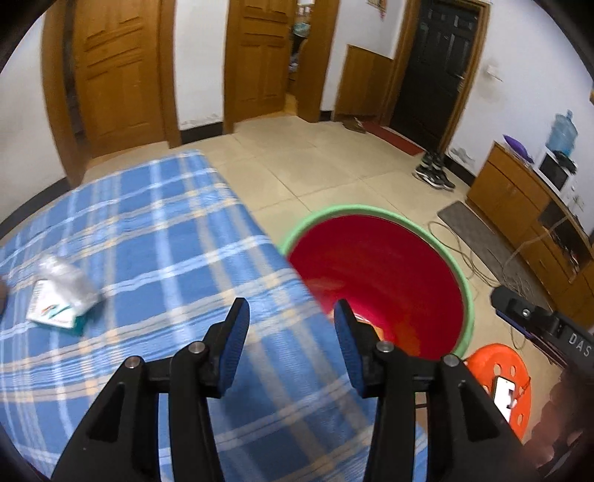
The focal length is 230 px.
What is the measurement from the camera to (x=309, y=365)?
0.497ft

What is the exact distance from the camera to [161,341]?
0.476ft

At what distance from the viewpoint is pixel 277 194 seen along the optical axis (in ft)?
3.900

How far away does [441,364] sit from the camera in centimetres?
6.1

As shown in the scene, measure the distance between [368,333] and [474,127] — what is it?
7.984 ft

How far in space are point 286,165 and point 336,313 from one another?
139.3cm

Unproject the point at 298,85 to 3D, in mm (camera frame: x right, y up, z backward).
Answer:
(44, 1679, -1973)

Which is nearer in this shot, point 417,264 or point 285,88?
point 417,264

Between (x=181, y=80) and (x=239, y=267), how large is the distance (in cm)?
163.6

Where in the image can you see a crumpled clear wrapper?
(77,287)

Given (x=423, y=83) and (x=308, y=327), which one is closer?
(x=308, y=327)

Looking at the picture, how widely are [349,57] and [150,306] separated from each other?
95.42 inches

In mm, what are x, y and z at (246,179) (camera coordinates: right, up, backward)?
(-275, 376, -1250)

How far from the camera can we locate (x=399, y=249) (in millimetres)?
320

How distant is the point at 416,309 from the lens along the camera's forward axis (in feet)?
1.066

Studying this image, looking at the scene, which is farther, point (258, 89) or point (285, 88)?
point (285, 88)

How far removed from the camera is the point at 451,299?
0.239 m

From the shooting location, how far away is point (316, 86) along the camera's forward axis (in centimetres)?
179.1
